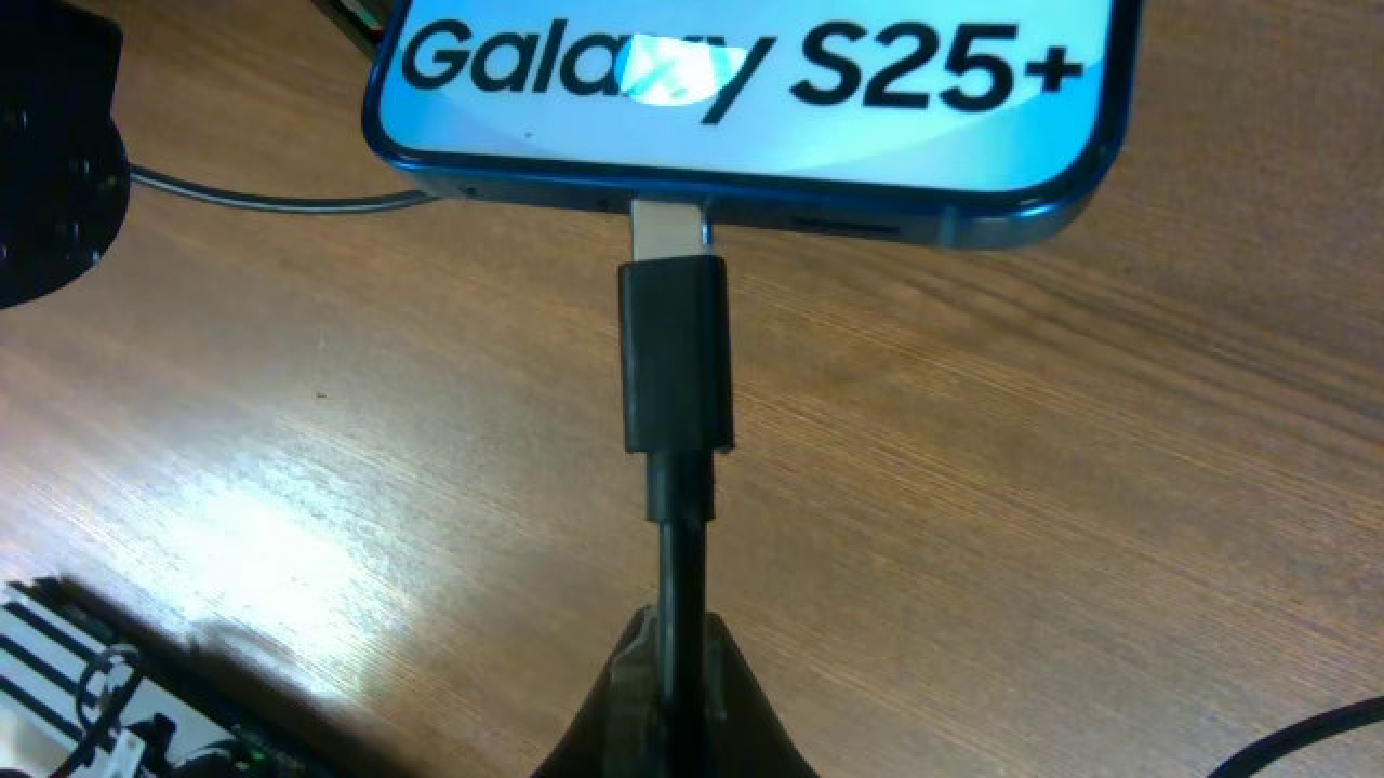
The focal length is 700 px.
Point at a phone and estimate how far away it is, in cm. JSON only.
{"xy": [900, 119], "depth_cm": 6.2}
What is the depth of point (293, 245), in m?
0.408
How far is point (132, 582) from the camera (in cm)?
40.9
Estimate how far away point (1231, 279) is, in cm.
29.1
